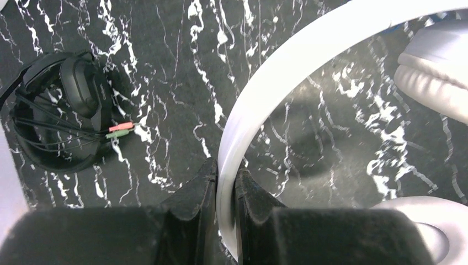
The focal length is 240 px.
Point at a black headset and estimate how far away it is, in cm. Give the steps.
Position in the image: (69, 68)
Endpoints: (35, 60), (91, 165)
Span in the image = sqrt((91 - 35)^2 + (165 - 60)^2) = 119 px
Physical span ≈ 16.4 cm
Distance from the camera = focal length * physical span / span in the image = 240 * 16.4 / 119 = 33.1 cm
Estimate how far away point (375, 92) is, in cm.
32.2
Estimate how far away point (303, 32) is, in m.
0.091
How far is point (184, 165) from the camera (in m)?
0.372
